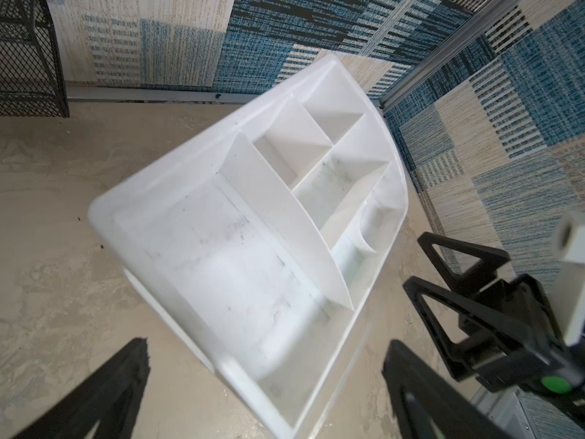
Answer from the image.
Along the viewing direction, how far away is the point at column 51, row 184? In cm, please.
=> 29.7 centimetres
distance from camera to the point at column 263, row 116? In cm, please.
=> 19.1 centimetres
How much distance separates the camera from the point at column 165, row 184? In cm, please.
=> 13.2 centimetres
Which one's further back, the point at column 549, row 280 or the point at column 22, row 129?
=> the point at column 549, row 280
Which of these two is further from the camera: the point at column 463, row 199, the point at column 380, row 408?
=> the point at column 463, row 199
